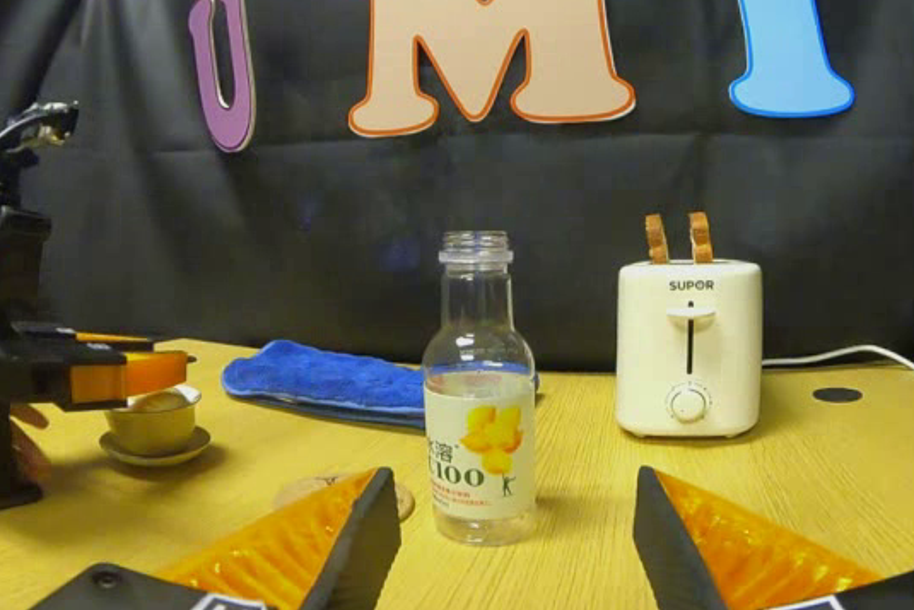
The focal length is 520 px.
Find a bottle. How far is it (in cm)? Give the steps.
Pixel: (480, 393)
Endpoints: (424, 387), (537, 387)
Size in pixels = 537 - 424 = 113 px
Actual size ≈ 5.9 cm
Distance = focal length × actual size / size in pixels = 520 × 5.9 / 113 = 27.2 cm
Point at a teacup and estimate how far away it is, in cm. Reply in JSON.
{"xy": [154, 422], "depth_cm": 29.6}
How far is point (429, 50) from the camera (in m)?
0.592
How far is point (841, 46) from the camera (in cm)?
49.5
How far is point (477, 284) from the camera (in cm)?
26.9
